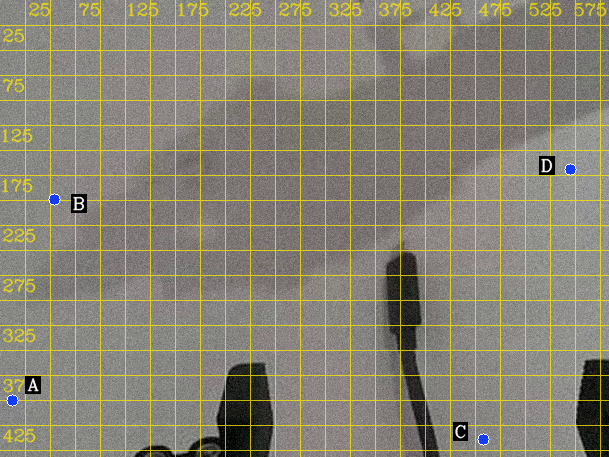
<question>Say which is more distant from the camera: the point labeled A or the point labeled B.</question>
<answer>The point labeled B.</answer>
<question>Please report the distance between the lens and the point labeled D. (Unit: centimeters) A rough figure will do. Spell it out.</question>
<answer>Twenty-eight centimetres.</answer>
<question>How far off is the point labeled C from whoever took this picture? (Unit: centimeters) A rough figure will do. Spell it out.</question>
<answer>Twenty-four centimetres.</answer>
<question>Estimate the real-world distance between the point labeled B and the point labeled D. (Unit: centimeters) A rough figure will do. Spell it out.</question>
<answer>Twenty-three centimetres.</answer>
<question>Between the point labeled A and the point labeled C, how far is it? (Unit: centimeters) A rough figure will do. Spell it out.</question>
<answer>Nineteen centimetres.</answer>
